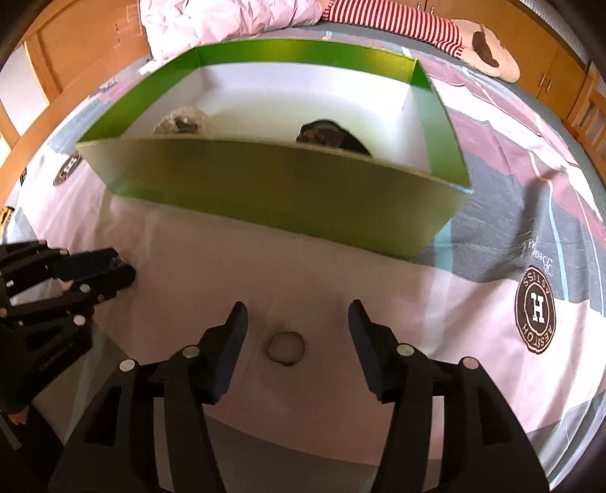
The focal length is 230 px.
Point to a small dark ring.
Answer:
(286, 347)

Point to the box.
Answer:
(287, 186)

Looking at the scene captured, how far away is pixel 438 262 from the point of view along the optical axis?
0.14m

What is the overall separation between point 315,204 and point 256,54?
22.9 cm

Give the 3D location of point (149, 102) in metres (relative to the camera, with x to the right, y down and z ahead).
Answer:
(-0.162, -0.155, 0.176)

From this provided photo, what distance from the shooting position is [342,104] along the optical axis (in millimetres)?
226

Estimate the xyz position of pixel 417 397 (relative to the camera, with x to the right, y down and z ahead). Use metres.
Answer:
(0.034, 0.044, 0.051)

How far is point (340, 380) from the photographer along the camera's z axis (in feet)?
0.36

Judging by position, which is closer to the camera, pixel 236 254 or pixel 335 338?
pixel 335 338

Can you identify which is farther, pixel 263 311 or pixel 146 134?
pixel 146 134

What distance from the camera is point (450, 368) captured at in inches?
2.60

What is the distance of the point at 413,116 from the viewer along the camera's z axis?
0.18m

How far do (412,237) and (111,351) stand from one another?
0.21 meters

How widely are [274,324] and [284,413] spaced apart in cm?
5.2

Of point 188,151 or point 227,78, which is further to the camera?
point 227,78

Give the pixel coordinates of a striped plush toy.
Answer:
(416,22)

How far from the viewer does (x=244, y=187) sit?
0.395 ft

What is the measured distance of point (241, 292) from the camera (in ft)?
0.44

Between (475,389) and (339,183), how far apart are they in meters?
0.10

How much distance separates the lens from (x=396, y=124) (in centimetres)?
21.1
